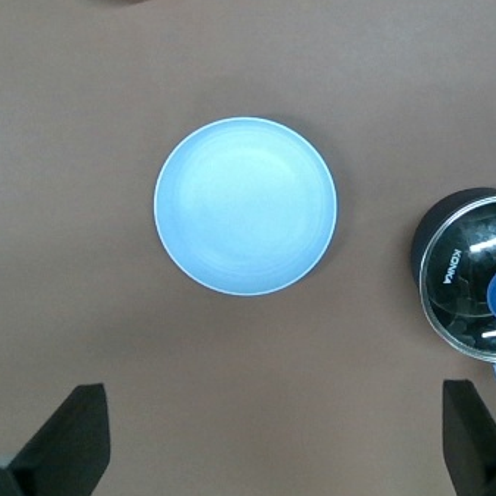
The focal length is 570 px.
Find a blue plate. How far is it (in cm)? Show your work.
Pixel: (245, 206)
Edges: (154, 206), (336, 206)
Size in the image = 336 - 154 = 182 px
Actual size ≈ 19.9 cm
Distance from the camera = focal length × actual size / size in the image = 570 × 19.9 / 182 = 62.3 cm
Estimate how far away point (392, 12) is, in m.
0.61
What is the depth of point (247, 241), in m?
0.64
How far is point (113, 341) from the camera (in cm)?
66.5
